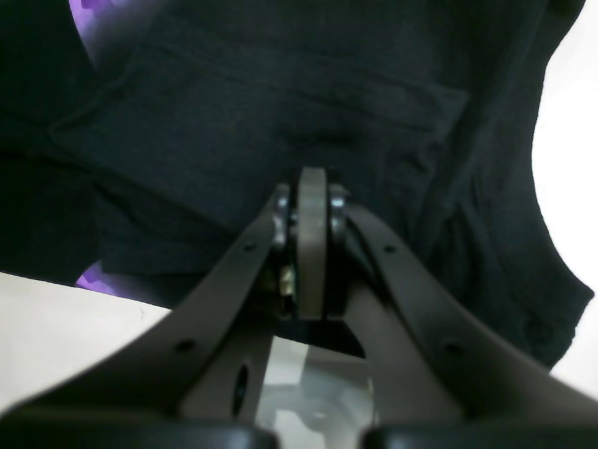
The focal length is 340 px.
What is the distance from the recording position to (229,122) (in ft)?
0.557

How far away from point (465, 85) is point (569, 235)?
8.1 cm

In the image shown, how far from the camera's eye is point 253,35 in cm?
17.9

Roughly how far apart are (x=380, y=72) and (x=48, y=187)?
0.693 ft

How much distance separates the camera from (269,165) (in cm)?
16.8

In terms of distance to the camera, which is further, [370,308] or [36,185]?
[36,185]

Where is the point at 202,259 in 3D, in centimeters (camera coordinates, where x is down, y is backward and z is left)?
(1.8, -17.7, 4.9)

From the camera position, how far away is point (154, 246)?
0.631ft

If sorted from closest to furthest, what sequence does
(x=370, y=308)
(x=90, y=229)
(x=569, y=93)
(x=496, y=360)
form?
1. (x=496, y=360)
2. (x=370, y=308)
3. (x=569, y=93)
4. (x=90, y=229)

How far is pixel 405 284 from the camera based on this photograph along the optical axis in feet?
0.237

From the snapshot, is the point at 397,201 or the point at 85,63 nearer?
the point at 397,201

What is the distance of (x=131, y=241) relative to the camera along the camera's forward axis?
20.0 cm

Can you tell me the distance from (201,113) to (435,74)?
113mm

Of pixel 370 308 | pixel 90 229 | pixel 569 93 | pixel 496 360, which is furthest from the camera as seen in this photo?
pixel 90 229

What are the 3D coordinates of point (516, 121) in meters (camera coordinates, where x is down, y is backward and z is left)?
(-0.046, -0.147, -0.098)

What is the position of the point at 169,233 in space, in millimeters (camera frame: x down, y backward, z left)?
(5, -185, 68)

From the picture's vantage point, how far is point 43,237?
226 mm

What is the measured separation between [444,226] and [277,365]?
114 mm

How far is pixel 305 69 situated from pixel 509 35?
0.300ft

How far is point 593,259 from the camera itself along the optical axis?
0.140 meters

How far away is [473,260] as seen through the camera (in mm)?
144

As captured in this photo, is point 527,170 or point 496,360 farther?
point 527,170

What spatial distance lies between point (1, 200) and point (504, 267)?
0.994ft
